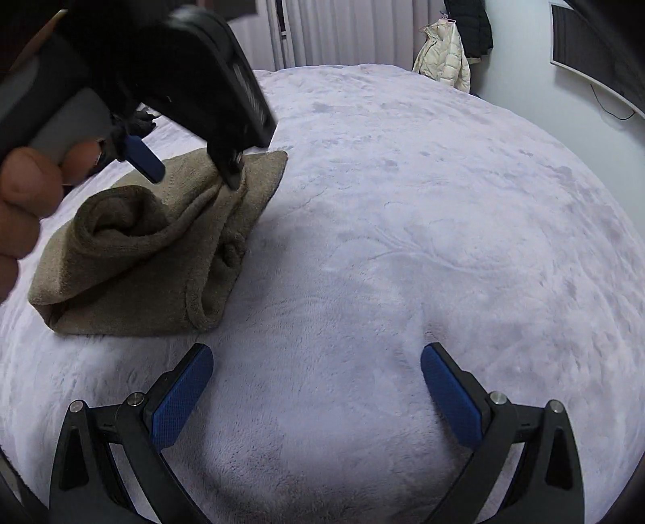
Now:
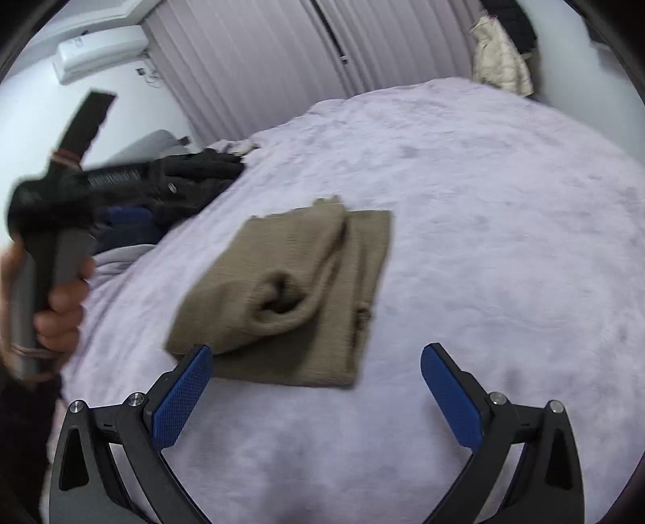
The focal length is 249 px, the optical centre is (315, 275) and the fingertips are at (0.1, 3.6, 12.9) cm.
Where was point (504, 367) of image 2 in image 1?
[423, 312]
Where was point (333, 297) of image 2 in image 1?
[199, 225]
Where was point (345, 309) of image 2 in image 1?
[208, 235]
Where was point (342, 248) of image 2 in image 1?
[224, 183]
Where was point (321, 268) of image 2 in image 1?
[194, 199]
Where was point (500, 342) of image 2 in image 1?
[415, 283]
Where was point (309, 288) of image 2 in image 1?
[176, 218]
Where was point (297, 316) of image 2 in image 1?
[149, 240]
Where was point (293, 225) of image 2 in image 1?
[178, 164]
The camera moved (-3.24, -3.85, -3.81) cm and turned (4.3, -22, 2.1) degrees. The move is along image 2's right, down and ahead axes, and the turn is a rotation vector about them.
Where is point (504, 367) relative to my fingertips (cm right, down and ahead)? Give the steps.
In image 1: (423, 312)
Lens distortion: too large to triangulate
Estimated depth ≈ 12.0 cm
Right of the camera ≈ 12.4 cm
Down from the camera ≈ 6.0 cm
Offset = (right, down, depth) − fingertips = (12.4, 6.0, 12.0) − (0.1, 3.6, 12.9) = (12.3, 2.4, -0.9) cm
Between the fingers? no
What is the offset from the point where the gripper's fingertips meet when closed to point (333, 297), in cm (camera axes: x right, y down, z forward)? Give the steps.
In image 1: (199, 225)
Lens distortion: small
Without the rotation = (199, 225) rotated by (-4.3, 22, -2.1) degrees = (301, 250)
Disparity in y = 250 − 297 = -47 px
Pixels from centre = 250 − 275 = -25 px
Depth = (focal length × move down − pixels from centre × move ahead) ÷ disparity = (249 × (-3.85) − (-25) × (-3.81)) ÷ (-47) = (-958.65 − 95.25) ÷ (-47) = -1053.9 ÷ (-47) = 22.4 cm
Right of the camera = (x − centre x) × depth ÷ focal length = (333 − 315) × 22.4 ÷ 249 = 1.6 cm
Down from the camera = (y − centre y) × depth ÷ focal length = (297 − 275) × 22.4 ÷ 249 = 2.0 cm
Offset = (right, down, depth) − fingertips = (1.6, 2.0, 22.4) − (0.1, 3.6, 12.9) = (1.5, -1.6, 9.5) cm
Between the fingers? no
